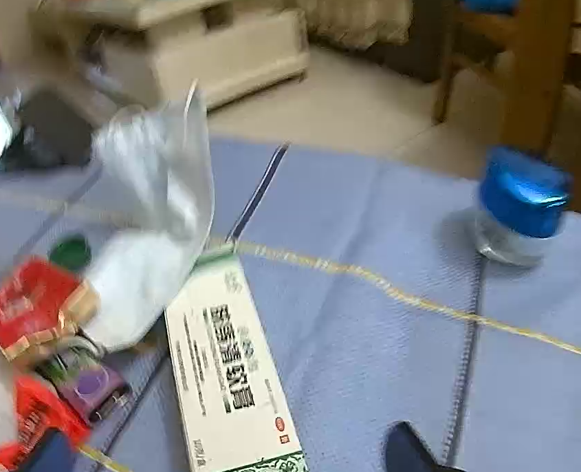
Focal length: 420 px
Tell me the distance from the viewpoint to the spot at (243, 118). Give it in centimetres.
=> approx. 138.2 cm
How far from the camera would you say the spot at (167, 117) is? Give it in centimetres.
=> approx. 25.8 cm
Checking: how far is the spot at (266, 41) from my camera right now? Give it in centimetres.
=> approx. 139.6 cm
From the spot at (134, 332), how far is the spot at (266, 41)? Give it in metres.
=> approx. 1.403 m
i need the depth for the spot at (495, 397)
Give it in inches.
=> approx. 7.9 in
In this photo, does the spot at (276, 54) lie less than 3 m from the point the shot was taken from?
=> yes
